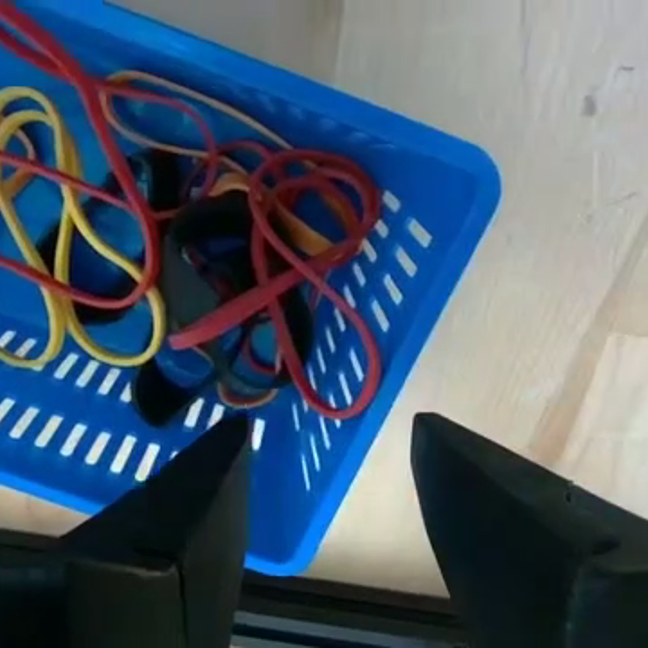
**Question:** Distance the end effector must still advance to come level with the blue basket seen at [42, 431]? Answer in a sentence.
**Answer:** Ignoring sideways offset, the blue basket seen at [42, 431] is ahead of the fingertips along the approach axis by 4.0 cm.

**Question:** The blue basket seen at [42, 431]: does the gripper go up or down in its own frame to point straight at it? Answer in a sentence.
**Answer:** In the gripper's frame, pointing straight at the blue basket seen at [42, 431] requires the gripper to move down.

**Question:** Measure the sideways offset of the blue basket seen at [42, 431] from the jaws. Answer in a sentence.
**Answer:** The left/right gap between the gripper fingers and the blue basket seen at [42, 431] measures 7.4 cm to the left.

